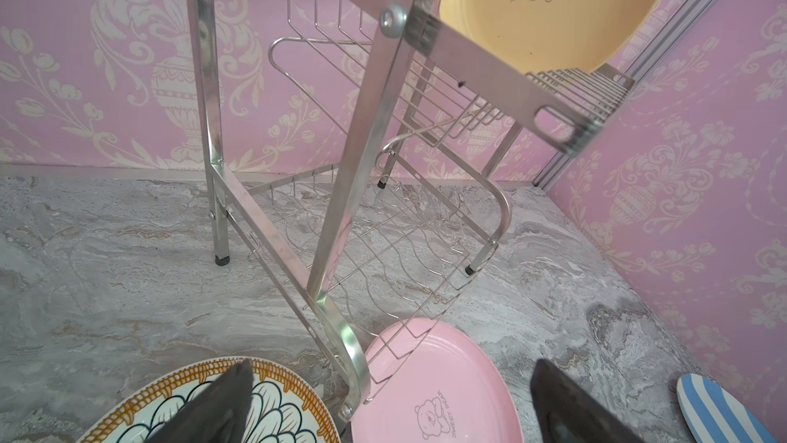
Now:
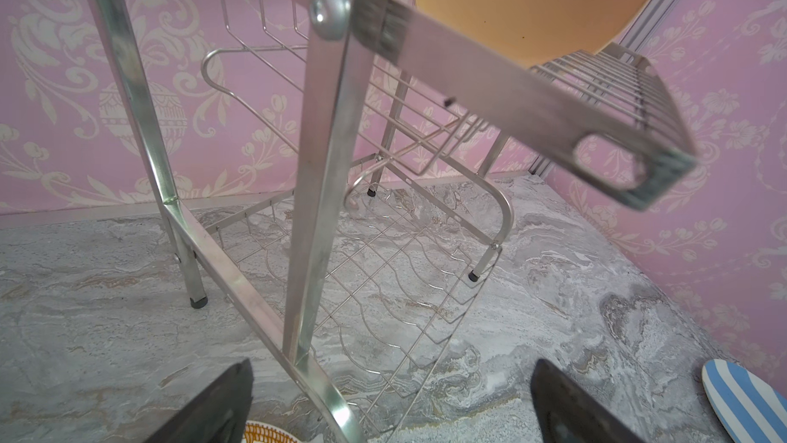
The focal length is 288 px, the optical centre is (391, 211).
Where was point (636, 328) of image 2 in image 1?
[619, 336]
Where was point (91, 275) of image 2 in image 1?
[130, 225]
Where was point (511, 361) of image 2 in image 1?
[497, 349]
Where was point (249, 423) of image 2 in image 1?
[263, 361]
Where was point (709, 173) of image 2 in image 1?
[702, 200]
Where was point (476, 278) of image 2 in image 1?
[472, 271]
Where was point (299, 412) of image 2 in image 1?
[304, 364]
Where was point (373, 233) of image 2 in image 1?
[380, 220]
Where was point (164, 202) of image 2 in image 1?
[211, 162]
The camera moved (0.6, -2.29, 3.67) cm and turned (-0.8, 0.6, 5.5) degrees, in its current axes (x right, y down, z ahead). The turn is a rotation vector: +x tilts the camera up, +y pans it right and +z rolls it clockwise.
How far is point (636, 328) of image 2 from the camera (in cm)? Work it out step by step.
Match in image 1: (619, 336)
Lens distortion: small
With the camera's turn undone = (619, 336) rotated by (0.8, -0.6, -5.5) degrees = (623, 308)
Disparity in y = 308 - 328 = -20 px
Pixels from centre = 308 - 211 = 97 px
Depth = (focal length · move down - pixels from centre · move ahead) / disparity = (288 · (-2.29) - 97 · 3.67) / (-20) = (-659.52 - 355.99) / (-20) = -1015.51 / (-20) = 50.8 cm
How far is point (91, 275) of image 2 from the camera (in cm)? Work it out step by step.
Match in image 1: (130, 225)
Lens distortion: small
With the camera's turn undone = (130, 225) rotated by (0.8, -0.6, -5.5) degrees = (127, 246)
Disparity in x = 127 - 91 = 36 px
Pixels from centre = 127 - 391 = -264 px
Depth = (focal length · move right - pixels from centre · move ahead) / disparity = (288 · 0.6 - (-264) · 3.67) / 36 = (172.8 - (-968.88)) / 36 = 1141.68 / 36 = 31.7 cm
